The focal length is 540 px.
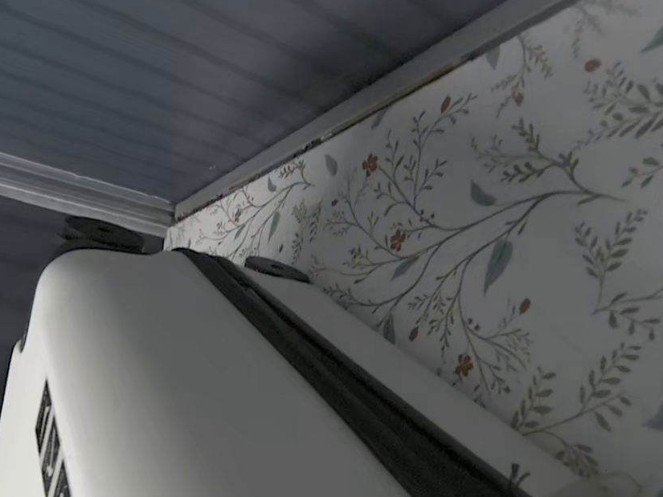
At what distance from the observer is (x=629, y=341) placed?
25.8 cm

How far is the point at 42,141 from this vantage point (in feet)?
2.28

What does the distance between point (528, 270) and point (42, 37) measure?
442mm

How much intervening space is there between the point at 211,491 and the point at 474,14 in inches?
14.50

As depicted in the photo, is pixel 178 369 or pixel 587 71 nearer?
pixel 178 369

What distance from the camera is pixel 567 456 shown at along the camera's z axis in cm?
26.7

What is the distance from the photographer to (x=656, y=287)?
25.5cm

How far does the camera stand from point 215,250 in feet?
2.19

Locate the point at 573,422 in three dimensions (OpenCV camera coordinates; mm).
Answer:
(118, 81, 269)

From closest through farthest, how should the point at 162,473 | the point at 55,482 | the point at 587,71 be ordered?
the point at 162,473 → the point at 55,482 → the point at 587,71

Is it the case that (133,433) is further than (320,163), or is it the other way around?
(320,163)

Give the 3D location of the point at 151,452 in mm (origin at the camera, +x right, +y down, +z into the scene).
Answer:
(-63, 67, 179)

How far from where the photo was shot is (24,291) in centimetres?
76.0

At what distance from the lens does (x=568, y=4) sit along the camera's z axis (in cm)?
34.5

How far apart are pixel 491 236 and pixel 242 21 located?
0.26m

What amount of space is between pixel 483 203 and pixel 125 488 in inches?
10.17

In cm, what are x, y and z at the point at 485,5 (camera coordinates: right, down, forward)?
(10.7, -15.9, 40.6)

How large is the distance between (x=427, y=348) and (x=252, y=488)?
206mm

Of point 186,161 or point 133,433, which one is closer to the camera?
point 133,433

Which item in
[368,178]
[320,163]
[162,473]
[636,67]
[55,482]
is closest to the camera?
[162,473]

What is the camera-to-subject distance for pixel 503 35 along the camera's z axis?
0.38 metres

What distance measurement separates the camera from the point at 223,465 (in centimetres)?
17.7

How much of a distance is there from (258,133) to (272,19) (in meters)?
0.20
